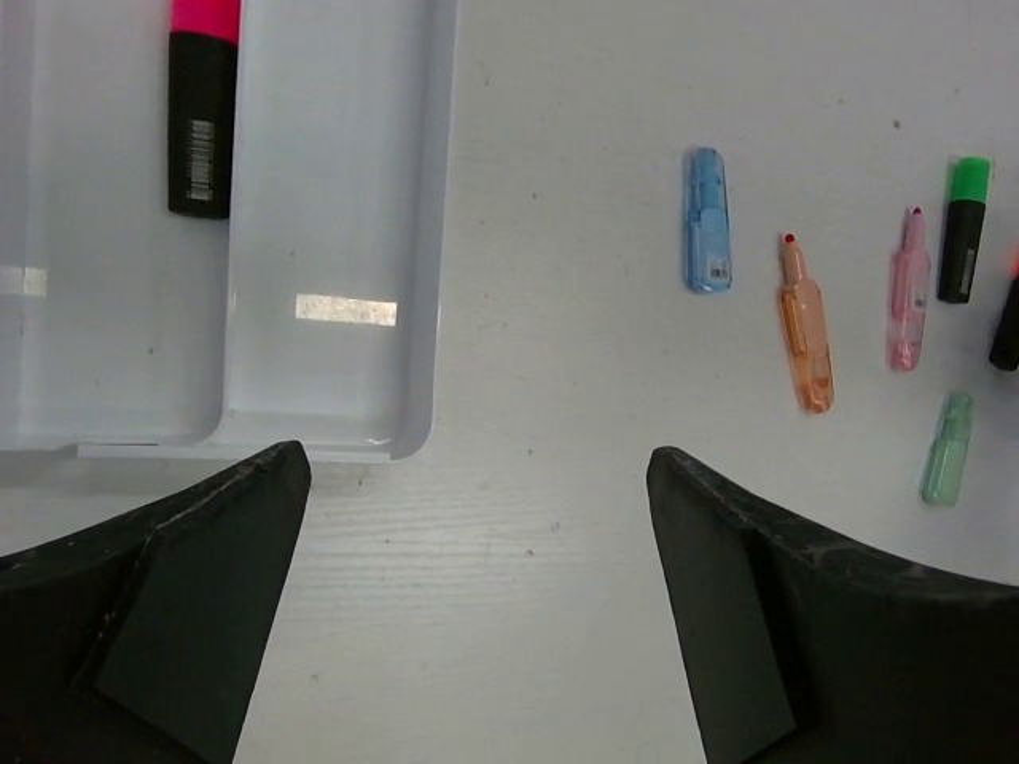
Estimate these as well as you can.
**What's the actual width across the blue marker located at (709, 255)? Tell me briefly.**
About 2.5 centimetres across.

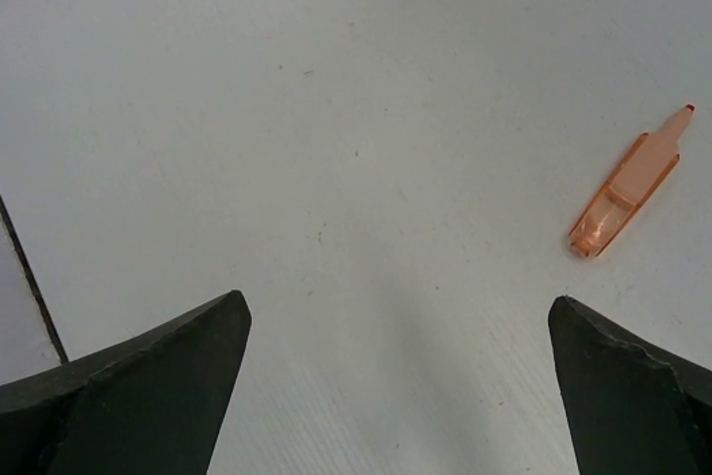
**What's the actual width across the orange marker located at (653, 156)? Tell me briefly.**
About 2.5 centimetres across.

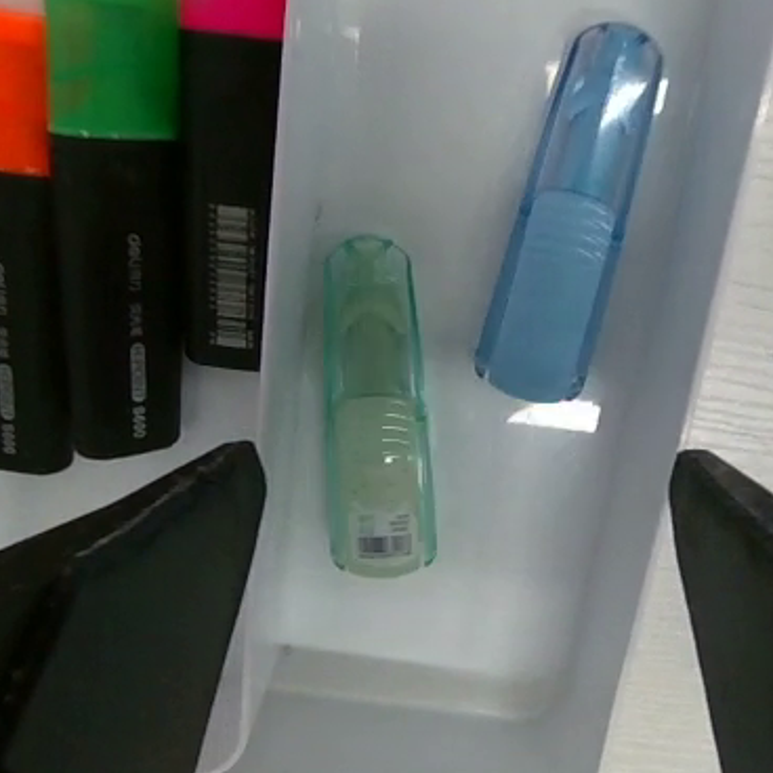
**What's the actual width across the green-capped highlighter located at (379, 469)? Tell me briefly.**
About 2.3 centimetres across.

